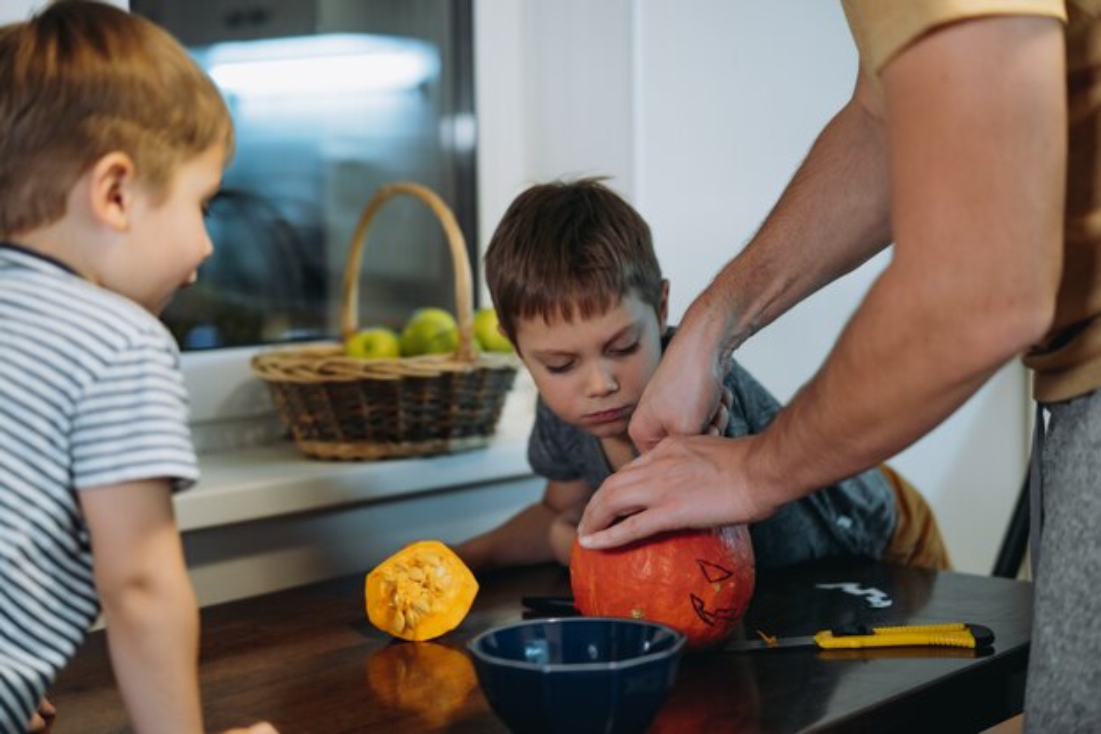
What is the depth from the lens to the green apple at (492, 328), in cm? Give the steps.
Edges: (479, 309), (499, 352)
True span across the line of sight ≈ 7.2 cm
Apparent span = √((499 − 479)² + (352 − 309)²) = 47 px
Focal length ≈ 1430 px
Depth = focal length × true span / apparent span = 1430 × 7.2 / 47 = 219.1 cm
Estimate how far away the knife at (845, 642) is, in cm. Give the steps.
Edges: (730, 643), (993, 645)
True span across the line of sight ≈ 23.0 cm
Apparent span = √((993 − 730)² + (645 − 643)²) = 263 px
Depth = focal length × true span / apparent span = 1430 × 23.0 / 263 = 125.1 cm
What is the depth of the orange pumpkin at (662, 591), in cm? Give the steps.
Edges: (571, 596), (755, 580)
True span across the line of sight ≈ 15.7 cm
Apparent span = √((755 − 571)² + (596 − 580)²) = 185 px
Depth = focal length × true span / apparent span = 1430 × 15.7 / 185 = 121.4 cm
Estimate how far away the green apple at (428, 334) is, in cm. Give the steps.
Edges: (400, 334), (459, 334)
True span across the line of sight ≈ 8.6 cm
Apparent span = 459 − 400 = 59 px
Depth = focal length × true span / apparent span = 1430 × 8.6 / 59 = 208.4 cm
